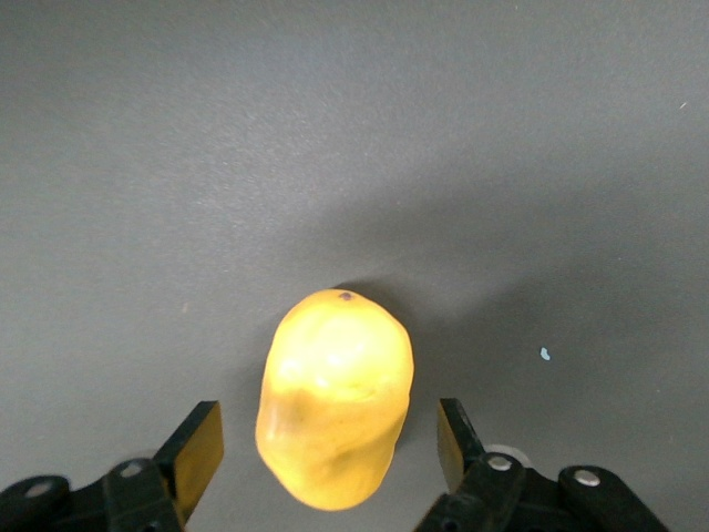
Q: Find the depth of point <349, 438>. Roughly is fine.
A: Approx. 155 mm.
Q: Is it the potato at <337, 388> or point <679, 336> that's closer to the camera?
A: The potato at <337, 388>.
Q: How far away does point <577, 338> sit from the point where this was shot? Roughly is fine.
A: Approx. 198 mm.
